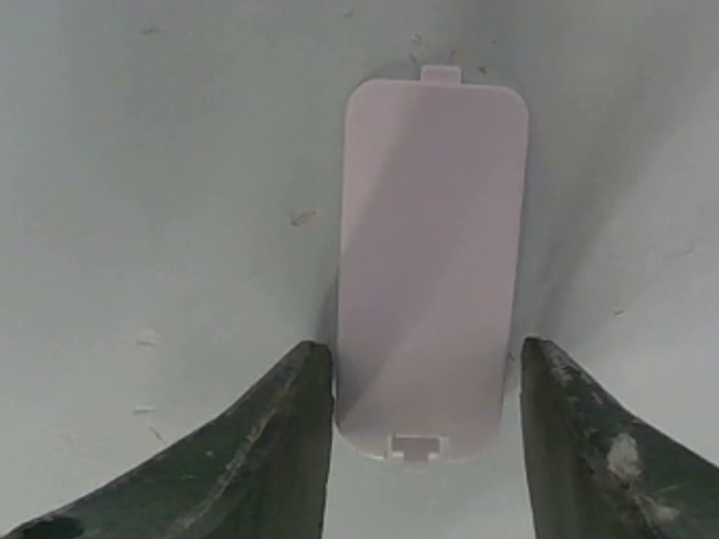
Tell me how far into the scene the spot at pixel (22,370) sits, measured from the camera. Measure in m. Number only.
0.155
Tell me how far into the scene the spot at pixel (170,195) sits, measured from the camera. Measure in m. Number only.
0.143
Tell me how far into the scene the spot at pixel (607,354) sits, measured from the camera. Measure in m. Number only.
0.148
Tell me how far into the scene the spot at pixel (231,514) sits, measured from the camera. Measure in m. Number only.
0.079
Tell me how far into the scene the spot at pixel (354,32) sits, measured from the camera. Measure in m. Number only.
0.133
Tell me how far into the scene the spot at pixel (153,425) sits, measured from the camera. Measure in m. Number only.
0.157
